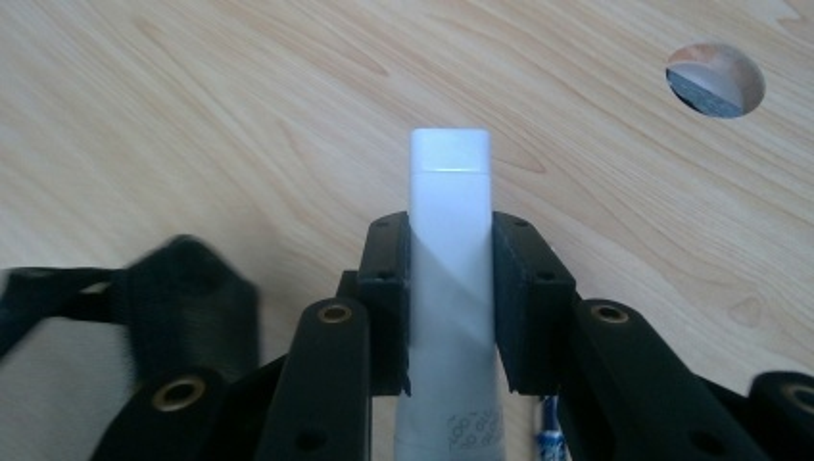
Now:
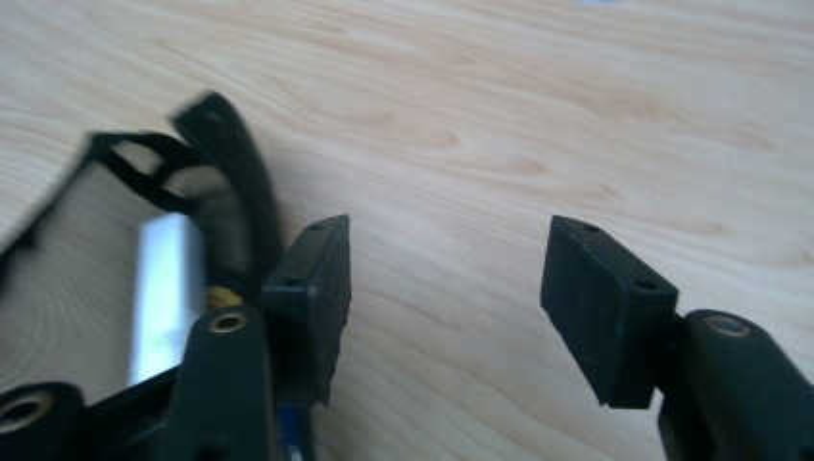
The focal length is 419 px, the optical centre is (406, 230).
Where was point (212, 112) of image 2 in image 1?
[187, 274]
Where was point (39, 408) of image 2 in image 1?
on the gripper
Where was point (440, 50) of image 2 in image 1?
[503, 139]
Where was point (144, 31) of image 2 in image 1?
[127, 4]
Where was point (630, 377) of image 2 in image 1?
on the gripper
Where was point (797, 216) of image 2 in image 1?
out of view
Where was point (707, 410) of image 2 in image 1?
on the gripper
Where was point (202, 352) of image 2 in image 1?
on the gripper
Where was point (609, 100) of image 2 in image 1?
[700, 276]
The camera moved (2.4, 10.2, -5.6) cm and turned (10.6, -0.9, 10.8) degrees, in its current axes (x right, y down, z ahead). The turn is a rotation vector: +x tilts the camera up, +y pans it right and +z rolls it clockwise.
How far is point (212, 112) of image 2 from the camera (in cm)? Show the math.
Same point in image 1: (187, 274)
Lens distortion: small
Corrected for the turn = (187, 274) rotated by (-10.6, 0.9, -10.8) degrees = (205, 396)
Parallax in y = 396 − 112 = 284 px
Pixels from centre = 396 − 230 = 166 px
Depth = (focal length × move down − pixels from centre × move ahead) / parallax = (419 × 10.2 − 166 × (-5.6)) / 284 = (4273.8 − (-929.6)) / 284 = 5203.4 / 284 = 18.3 cm
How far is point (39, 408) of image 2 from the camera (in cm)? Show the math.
Same point in image 1: it moves with the camera, so can't triangulate
Depth ≈ 5.6 cm
